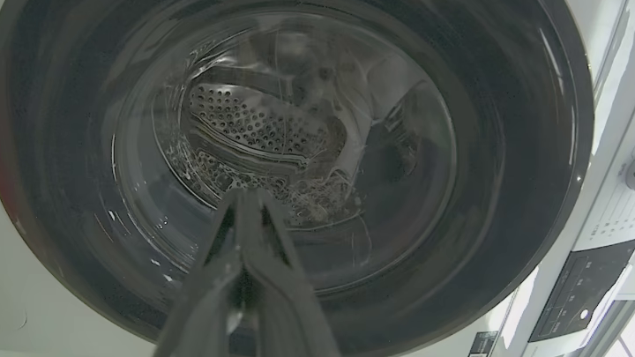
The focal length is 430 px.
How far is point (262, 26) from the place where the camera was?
33.5cm

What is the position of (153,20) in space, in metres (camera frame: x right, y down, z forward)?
(-0.122, -0.119, 0.310)

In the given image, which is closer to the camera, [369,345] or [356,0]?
[356,0]

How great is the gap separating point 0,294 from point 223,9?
0.445m

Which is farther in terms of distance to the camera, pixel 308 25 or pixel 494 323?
pixel 494 323

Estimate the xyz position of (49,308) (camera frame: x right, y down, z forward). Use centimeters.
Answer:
(-33.5, 16.5, 49.2)

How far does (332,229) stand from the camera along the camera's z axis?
468 millimetres

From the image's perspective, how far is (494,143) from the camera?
14.42 inches

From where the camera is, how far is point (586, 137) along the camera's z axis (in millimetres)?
350

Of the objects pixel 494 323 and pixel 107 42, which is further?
pixel 494 323

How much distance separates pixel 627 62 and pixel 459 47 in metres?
0.161

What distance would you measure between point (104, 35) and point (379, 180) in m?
0.276

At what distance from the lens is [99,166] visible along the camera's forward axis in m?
0.376

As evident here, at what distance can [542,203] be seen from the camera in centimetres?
38.6

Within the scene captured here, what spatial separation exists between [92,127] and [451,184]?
1.046 ft

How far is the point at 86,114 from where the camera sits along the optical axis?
0.344 m

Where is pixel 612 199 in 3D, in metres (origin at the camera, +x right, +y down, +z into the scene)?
(0.288, 0.021, 0.474)

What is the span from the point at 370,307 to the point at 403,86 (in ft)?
0.773

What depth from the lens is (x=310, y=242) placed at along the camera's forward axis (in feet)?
1.564

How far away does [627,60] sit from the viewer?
388 millimetres

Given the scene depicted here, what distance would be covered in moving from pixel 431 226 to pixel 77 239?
34.2cm
